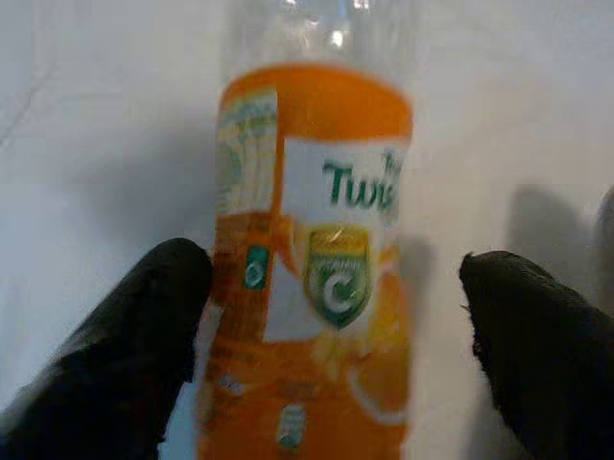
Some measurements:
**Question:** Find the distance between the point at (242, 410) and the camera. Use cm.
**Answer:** The point at (242, 410) sits 8.5 centimetres from the camera.

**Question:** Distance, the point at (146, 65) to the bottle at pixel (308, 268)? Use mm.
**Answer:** Going straight from the point at (146, 65) to the bottle at pixel (308, 268) covers 90 millimetres.

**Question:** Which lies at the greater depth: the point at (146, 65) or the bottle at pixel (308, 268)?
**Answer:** From the camera's viewpoint, the farther of the point at (146, 65) and the bottle at pixel (308, 268) is the point at (146, 65).

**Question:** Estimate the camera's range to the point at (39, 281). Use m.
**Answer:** Seen from the camera, the point at (39, 281) lies at a depth of 0.118 metres.

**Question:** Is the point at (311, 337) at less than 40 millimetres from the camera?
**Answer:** no

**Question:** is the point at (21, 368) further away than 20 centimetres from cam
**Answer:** no

